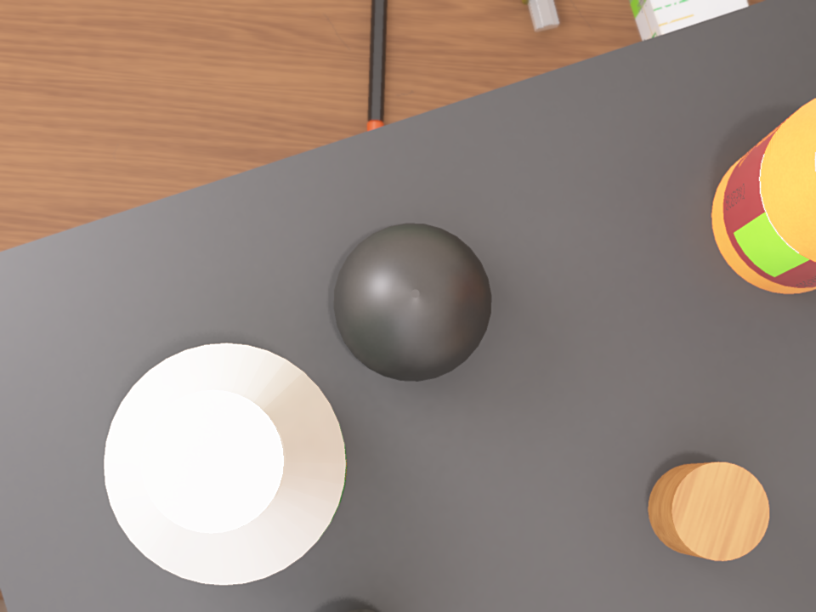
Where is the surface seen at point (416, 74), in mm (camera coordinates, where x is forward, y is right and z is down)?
(856, 4, -115)

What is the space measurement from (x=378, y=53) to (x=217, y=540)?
1.646ft

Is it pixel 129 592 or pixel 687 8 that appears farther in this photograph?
pixel 687 8

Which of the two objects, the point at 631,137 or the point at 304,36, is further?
the point at 304,36

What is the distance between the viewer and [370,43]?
0.852m

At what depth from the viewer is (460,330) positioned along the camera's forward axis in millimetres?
451

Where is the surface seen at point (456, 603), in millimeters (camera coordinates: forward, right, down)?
(480, 14, 83)

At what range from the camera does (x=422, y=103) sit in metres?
0.854

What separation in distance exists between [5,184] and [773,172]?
50.9 centimetres

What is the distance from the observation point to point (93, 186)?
2.772 ft

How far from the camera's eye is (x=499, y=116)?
49.5 cm

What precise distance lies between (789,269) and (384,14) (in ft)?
1.426

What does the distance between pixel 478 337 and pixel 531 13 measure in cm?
42.5

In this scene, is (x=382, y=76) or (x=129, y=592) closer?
(x=129, y=592)

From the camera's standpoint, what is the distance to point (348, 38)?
2.810 feet

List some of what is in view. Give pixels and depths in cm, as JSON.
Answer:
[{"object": "ball", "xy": [412, 302], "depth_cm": 44.5}, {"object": "cylinder", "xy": [709, 510], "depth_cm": 44.8}]

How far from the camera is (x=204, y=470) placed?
1.187 ft

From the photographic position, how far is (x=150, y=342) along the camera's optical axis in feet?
1.590
